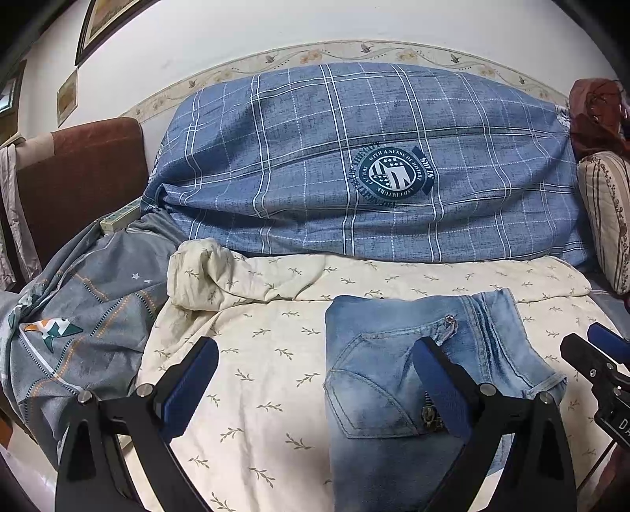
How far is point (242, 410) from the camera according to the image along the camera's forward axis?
0.690 feet

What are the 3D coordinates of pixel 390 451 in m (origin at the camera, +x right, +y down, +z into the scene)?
(0.050, 0.120, 0.122)

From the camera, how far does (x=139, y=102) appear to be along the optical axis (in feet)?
2.001

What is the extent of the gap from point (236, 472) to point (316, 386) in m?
0.125

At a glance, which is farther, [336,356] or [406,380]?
[336,356]

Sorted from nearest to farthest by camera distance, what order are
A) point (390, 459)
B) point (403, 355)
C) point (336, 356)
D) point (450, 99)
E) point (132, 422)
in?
point (132, 422) < point (390, 459) < point (403, 355) < point (336, 356) < point (450, 99)

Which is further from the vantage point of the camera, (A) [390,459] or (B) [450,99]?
(B) [450,99]

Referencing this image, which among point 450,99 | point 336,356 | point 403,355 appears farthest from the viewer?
point 450,99

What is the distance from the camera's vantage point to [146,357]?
10.08 inches

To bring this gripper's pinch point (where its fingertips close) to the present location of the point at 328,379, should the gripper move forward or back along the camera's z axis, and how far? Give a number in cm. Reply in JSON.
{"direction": "forward", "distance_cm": 7.7}

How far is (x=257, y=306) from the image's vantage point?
14.53 inches

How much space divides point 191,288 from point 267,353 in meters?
0.147

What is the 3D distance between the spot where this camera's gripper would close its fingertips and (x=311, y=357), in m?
0.158

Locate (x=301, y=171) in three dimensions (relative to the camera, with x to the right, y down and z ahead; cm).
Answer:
(-2.5, -18.9, 43.1)

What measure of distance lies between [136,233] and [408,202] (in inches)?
21.32

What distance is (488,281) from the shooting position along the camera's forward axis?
12.99 inches

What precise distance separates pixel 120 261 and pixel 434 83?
0.717 metres

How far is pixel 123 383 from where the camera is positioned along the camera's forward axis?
0.214 metres

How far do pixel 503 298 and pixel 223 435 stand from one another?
326 mm

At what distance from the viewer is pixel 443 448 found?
111 mm

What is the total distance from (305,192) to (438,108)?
32.9cm

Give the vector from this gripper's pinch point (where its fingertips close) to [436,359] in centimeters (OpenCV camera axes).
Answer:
(4.9, 0.0, -4.8)

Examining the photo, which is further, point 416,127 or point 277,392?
point 416,127

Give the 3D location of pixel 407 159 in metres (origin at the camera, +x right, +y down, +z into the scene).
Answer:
(0.175, -0.210, 0.396)

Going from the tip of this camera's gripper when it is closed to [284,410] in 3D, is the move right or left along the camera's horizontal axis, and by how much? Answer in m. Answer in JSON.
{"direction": "left", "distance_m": 0.030}

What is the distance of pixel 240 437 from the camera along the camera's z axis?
0.596 ft

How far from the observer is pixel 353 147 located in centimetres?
40.9
